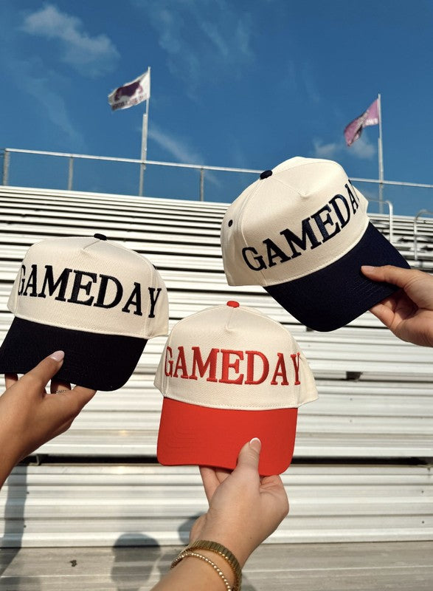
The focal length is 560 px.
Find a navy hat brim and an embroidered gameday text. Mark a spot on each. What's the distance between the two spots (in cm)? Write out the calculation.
Navy hat brim: pixel (340, 286), depth ≈ 66.3 cm
Embroidered gameday text: pixel (84, 289), depth ≈ 68.5 cm
Difference in the image plane ≈ 30.6 cm
Depth difference = 68.5 - 66.3 = 2.2 cm
Straight-line distance = sqrt(difference in the image plane^2 + depth difference^2) = sqrt(30.6^2 + 2.2^2) = 30.7 cm
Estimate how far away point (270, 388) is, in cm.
65.2
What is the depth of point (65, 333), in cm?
68.2
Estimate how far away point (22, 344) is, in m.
0.684
